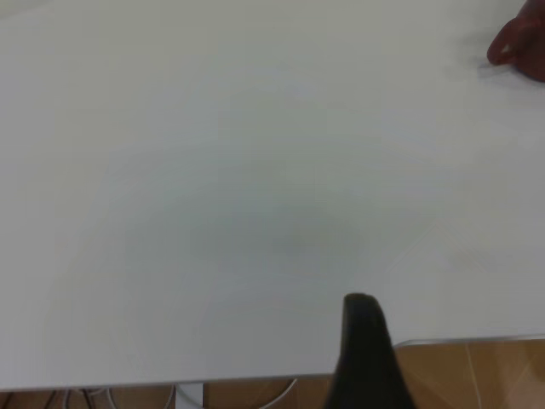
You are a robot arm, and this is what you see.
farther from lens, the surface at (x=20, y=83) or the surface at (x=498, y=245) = surface at (x=20, y=83)
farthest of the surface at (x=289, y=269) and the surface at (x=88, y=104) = surface at (x=88, y=104)
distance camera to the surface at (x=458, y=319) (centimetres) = 44.2
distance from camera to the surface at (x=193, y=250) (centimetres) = 47.5
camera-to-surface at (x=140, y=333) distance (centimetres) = 44.2
